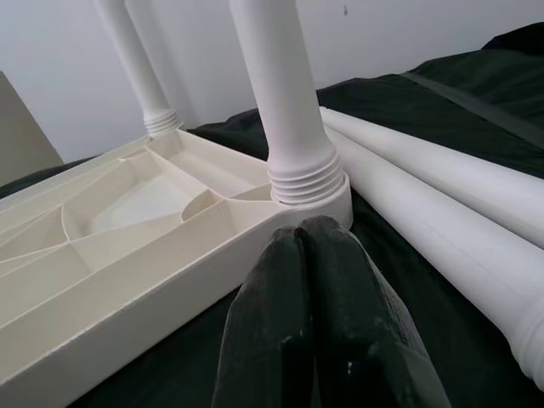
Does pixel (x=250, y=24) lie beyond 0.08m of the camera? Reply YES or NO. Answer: YES.
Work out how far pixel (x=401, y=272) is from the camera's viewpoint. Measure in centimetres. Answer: That's 19.2cm.
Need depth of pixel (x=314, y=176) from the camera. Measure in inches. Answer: Pixel (x=314, y=176) sits about 8.4in away.
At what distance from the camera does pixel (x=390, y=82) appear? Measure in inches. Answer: Somewhere near 18.2in.
